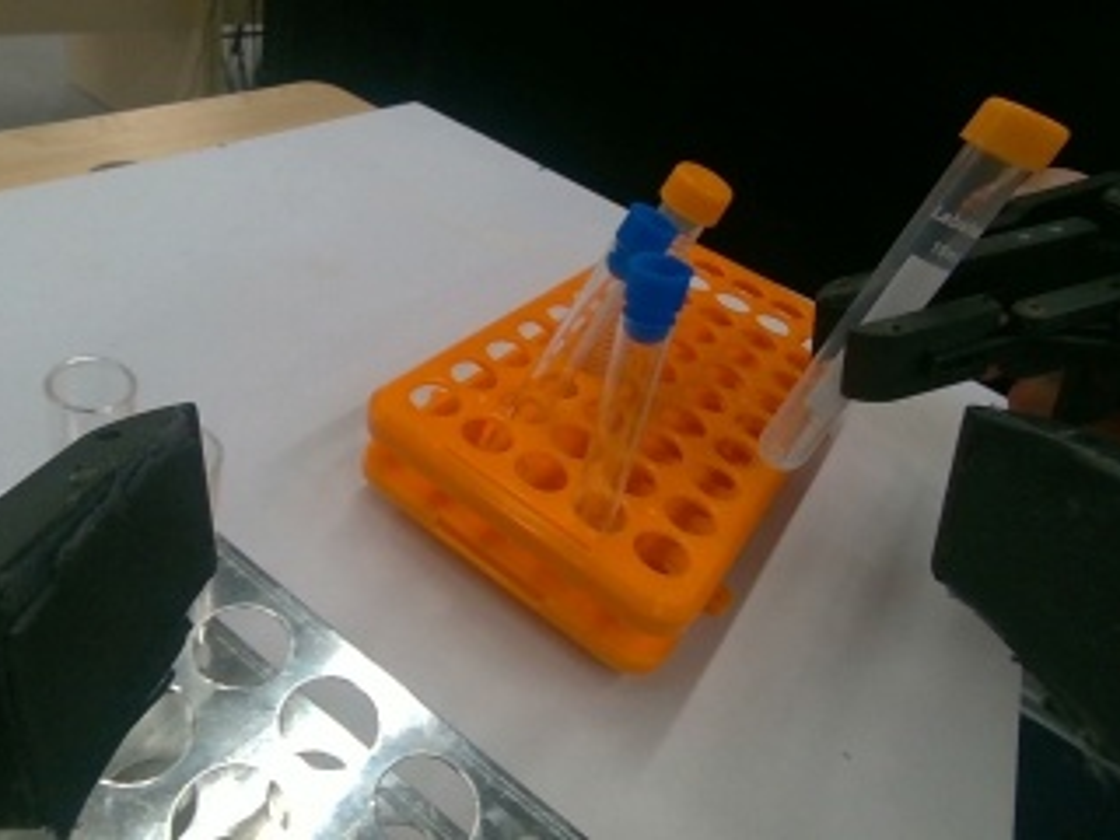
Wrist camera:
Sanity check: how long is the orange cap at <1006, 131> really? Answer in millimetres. 20 mm
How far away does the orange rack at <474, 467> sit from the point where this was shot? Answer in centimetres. 23.7 cm
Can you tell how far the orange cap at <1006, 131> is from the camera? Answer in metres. 0.181 m
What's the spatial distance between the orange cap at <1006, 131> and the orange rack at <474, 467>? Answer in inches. 6.5 in
